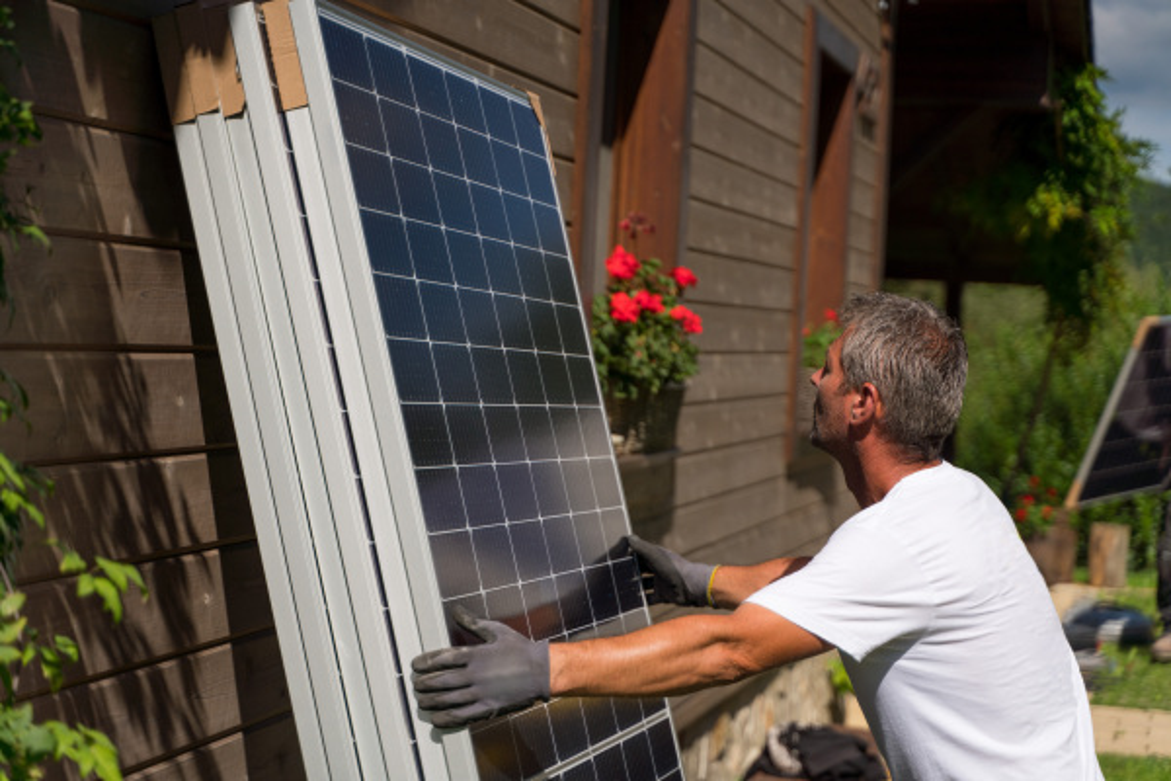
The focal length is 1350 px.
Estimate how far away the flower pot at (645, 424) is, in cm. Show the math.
Edge pixels: (604, 398), (684, 398)
Actual span ~ 28.4 cm
Span in pixels = 684 - 604 = 80 px
Distance from the camera = focal length * actual span / span in pixels = 1350 * 28.4 / 80 = 479.2 cm
